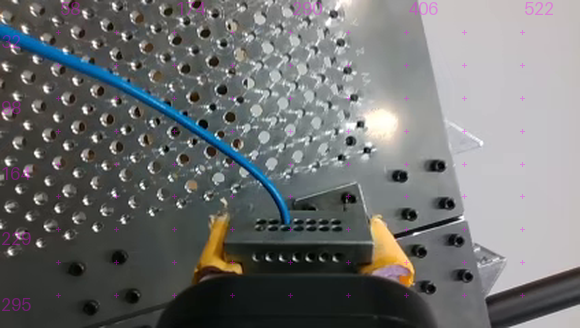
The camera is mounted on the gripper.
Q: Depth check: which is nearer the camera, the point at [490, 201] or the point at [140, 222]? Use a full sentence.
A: The nearer to the camera, of the point at [490, 201] and the point at [140, 222], is the point at [140, 222].
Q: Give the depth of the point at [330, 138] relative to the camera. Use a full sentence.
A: The distance between the lens and the point at [330, 138] is 30 centimetres.
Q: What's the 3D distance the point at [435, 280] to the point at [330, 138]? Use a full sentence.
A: The segment joining the point at [435, 280] and the point at [330, 138] has a length of 14 centimetres.
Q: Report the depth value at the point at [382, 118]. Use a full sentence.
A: Measured from the camera, the point at [382, 118] is 30 centimetres away.
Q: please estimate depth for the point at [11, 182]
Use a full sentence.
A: From where the picture was taken, the point at [11, 182] is about 28 centimetres away.
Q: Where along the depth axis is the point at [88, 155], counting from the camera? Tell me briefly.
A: The camera depth at the point at [88, 155] is 29 centimetres.
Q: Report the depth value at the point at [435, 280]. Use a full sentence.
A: Along the camera's viewing axis, the point at [435, 280] is 32 centimetres out.
